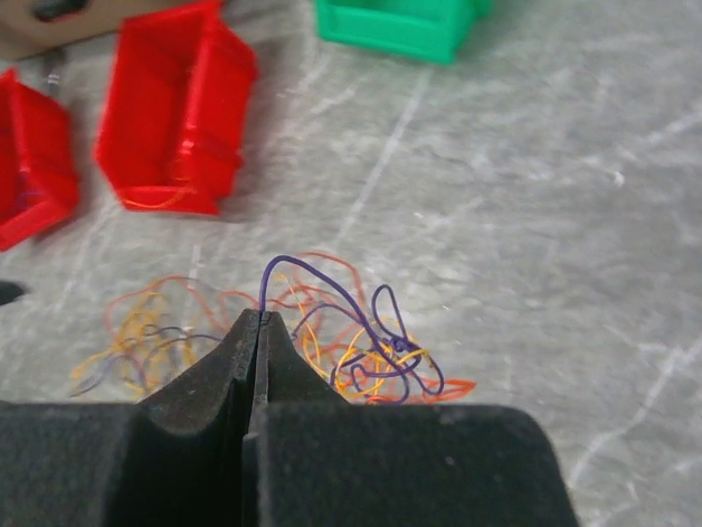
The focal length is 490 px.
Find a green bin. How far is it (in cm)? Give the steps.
Location: (407, 22)
Opposite edges: (319, 26), (471, 26)
Apparent size = 471 - 319 = 152 px
Real size ≈ 11.9 cm
Depth = focal length × real size / apparent size = 490 × 11.9 / 152 = 38.4 cm
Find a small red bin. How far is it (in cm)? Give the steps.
Location: (167, 80)
Opposite edges: (110, 92), (244, 117)
Apparent size = √((244 - 110)² + (117 - 92)²) = 136 px
Real size ≈ 13.0 cm
Depth = focal length × real size / apparent size = 490 × 13.0 / 136 = 46.8 cm
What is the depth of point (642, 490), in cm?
27.9
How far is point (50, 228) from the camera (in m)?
0.598
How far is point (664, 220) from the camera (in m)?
0.295
